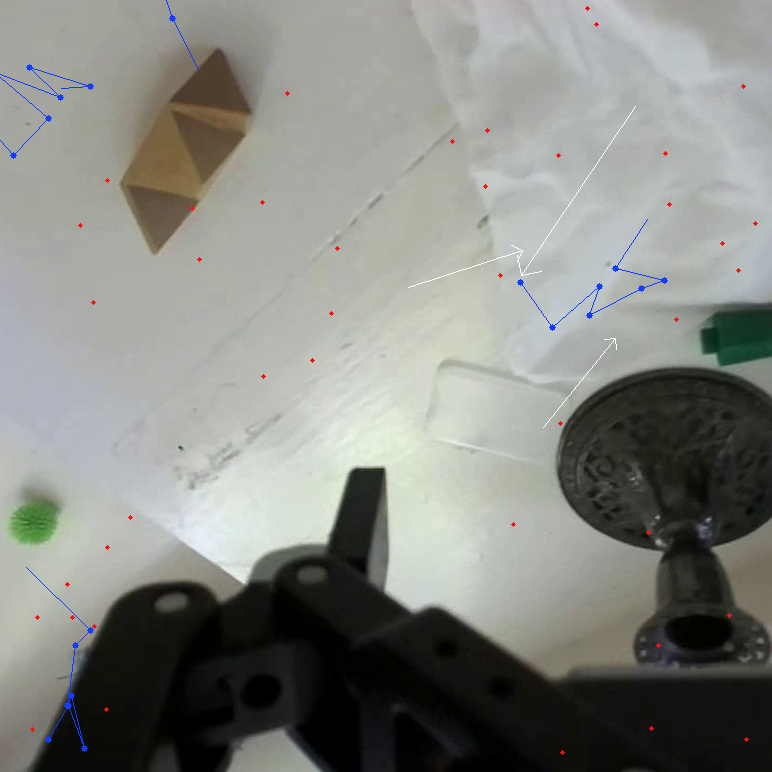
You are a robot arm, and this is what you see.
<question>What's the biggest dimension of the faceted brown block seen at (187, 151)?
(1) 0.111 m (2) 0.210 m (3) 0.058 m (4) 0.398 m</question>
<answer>(3) 0.058 m</answer>
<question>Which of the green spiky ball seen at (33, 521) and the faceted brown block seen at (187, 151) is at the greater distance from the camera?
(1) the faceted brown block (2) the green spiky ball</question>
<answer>(2) the green spiky ball</answer>
